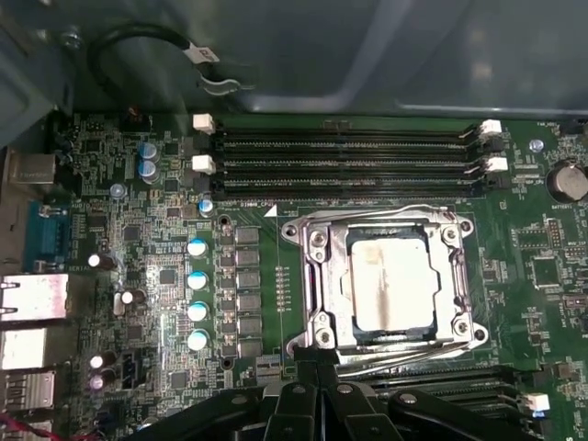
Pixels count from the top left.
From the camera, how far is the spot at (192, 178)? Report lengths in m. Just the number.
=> 0.180
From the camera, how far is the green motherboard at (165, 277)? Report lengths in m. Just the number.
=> 0.171
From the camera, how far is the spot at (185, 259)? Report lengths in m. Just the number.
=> 0.174
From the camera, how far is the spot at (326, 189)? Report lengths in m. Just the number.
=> 0.186
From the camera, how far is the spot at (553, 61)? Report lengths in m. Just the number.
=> 0.162
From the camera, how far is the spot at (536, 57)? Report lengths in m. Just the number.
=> 0.159
